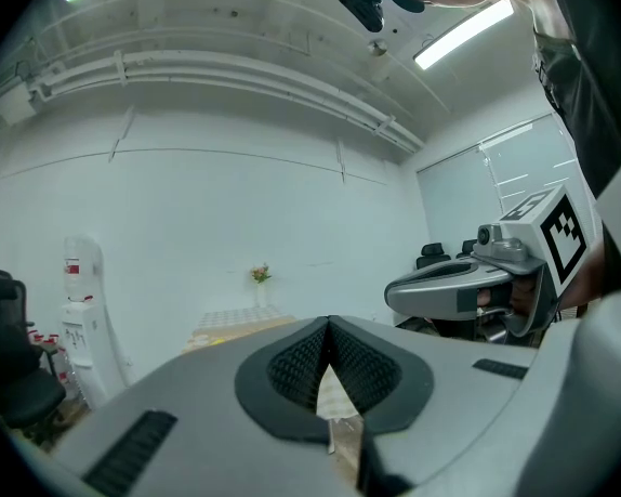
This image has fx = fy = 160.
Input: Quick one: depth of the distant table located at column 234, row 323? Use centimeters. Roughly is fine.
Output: 94 centimeters
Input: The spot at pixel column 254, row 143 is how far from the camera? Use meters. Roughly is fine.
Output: 1.43 meters
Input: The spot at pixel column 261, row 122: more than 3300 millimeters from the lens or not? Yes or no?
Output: no
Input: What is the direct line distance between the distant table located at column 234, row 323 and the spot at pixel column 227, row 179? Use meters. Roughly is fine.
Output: 1.16 meters
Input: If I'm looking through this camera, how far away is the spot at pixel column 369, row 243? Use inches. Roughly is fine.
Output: 75 inches
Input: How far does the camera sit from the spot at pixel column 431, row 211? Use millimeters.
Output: 2022 millimeters
